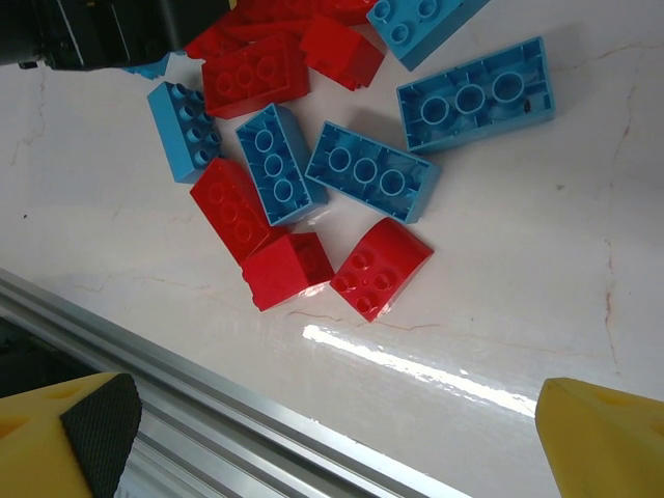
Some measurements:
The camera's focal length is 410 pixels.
Question: To switch this shot from landscape to portrait, suppose you rotate it a quarter turn to the right, clockwise. Would the light-blue brick at pixel (275,149) then sit above or below the glossy red brick at pixel (388,254)?
Answer: Above.

Question: In image pixels, stepping by dx = x of the light-blue brick at pixel (275,149) minus x of the glossy red brick at pixel (388,254) moves you which way, left or right?
Answer: Left.

